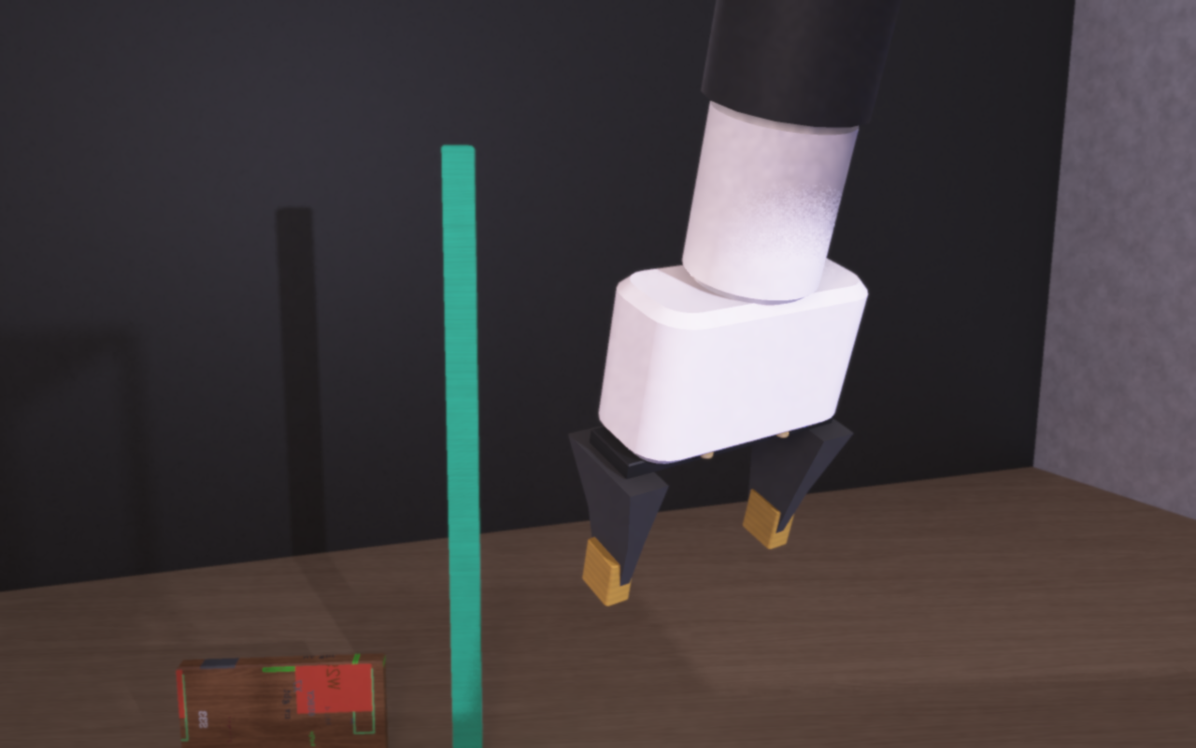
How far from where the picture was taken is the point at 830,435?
35.7 centimetres

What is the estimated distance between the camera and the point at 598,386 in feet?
12.253

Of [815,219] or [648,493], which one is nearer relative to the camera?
[815,219]

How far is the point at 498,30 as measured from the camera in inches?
132.64

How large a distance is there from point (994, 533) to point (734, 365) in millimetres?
3755

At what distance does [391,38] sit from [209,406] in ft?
4.440

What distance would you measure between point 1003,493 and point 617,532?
4.288 m

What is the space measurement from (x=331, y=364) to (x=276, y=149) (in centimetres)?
72.8

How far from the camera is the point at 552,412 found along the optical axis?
144.98 inches

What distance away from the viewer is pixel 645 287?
11.94 inches

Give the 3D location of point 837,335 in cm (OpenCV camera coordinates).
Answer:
(8.0, -1.3, 32.7)

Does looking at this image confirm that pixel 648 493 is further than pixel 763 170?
Yes

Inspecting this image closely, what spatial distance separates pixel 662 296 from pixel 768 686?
241.6 centimetres

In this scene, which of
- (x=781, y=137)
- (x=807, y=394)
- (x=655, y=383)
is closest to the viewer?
(x=781, y=137)

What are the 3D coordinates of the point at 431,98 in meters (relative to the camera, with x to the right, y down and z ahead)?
(-0.566, -0.934, 3.323)

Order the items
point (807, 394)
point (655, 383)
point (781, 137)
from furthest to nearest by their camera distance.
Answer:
point (807, 394), point (655, 383), point (781, 137)

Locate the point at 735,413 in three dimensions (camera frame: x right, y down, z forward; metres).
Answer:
(0.045, 0.013, 0.318)

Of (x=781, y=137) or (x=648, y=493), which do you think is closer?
(x=781, y=137)

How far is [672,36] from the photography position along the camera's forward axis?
11.842ft

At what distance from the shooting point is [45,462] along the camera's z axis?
3069 mm

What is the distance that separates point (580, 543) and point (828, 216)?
3338mm

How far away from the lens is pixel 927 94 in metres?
4.072

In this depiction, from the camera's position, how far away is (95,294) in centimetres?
304.3
